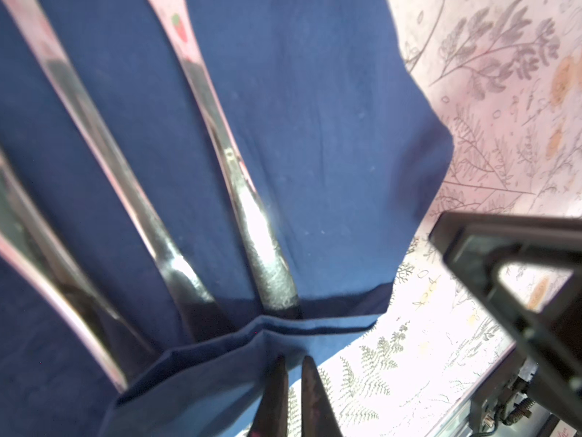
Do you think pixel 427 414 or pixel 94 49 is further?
pixel 427 414

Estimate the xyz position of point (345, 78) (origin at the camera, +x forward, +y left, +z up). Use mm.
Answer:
(77, -17, 41)

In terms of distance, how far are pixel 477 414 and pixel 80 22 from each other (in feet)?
1.223

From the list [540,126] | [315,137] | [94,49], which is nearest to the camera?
[94,49]

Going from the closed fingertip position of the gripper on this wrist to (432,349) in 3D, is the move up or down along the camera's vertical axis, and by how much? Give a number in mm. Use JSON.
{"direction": "down", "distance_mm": 33}

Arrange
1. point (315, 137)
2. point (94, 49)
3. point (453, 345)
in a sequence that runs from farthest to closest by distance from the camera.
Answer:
point (453, 345) > point (315, 137) > point (94, 49)

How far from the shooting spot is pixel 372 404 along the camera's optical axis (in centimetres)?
14.9

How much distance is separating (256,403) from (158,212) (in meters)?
0.073

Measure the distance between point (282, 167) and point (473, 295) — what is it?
0.075 m

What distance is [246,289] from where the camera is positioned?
0.082 metres

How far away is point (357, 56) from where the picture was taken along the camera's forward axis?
0.254ft

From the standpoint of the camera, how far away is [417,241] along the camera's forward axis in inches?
5.00

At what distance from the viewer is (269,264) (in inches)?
3.18

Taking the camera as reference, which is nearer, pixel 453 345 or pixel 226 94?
pixel 226 94

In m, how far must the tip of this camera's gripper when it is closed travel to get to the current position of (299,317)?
0.019

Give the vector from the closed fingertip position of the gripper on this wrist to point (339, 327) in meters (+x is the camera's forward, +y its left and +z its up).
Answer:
(0.008, -0.019, 0.012)

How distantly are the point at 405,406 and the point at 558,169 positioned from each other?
20.9cm

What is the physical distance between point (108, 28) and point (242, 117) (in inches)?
1.19

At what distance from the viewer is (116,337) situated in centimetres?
6.8

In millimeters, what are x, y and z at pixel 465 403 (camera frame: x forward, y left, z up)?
(232, -175, -173)

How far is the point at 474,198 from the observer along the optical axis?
0.143m

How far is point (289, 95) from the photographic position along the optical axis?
71mm

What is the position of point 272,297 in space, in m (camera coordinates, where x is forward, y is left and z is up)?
(0.085, 0.006, -0.026)

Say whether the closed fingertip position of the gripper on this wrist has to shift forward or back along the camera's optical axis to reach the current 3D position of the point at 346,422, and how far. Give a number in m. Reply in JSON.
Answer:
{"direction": "forward", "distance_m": 0.049}

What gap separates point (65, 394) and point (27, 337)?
0.019m

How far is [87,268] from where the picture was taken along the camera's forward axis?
0.061 meters

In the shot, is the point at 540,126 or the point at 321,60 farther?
the point at 540,126
